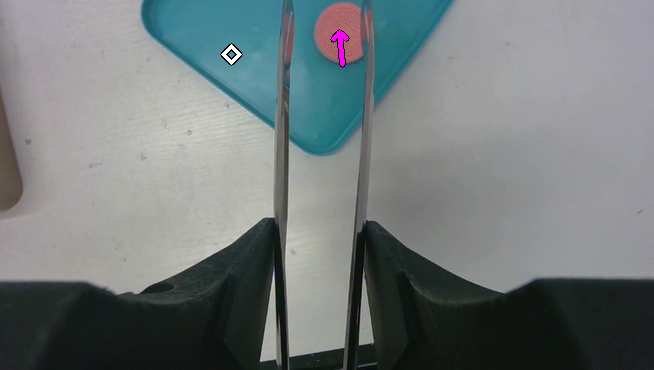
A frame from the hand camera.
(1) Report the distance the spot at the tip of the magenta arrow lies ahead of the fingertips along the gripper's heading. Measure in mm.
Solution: Roughly 170 millimetres.
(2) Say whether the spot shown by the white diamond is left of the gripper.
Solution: Yes.
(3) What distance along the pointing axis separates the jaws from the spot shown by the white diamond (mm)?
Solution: Roughly 164 millimetres.
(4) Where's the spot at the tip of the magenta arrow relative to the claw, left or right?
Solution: Right.
